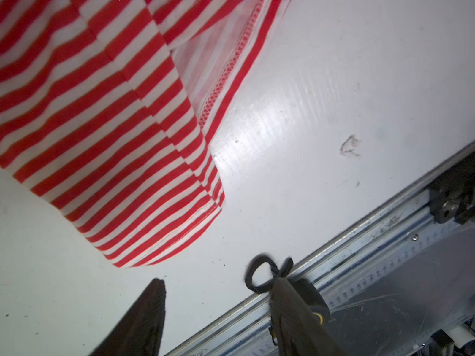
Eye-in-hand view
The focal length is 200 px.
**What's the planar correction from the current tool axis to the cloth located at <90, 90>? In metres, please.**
left by 0.064; up by 0.079

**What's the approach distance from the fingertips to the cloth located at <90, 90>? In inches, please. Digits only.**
1.9

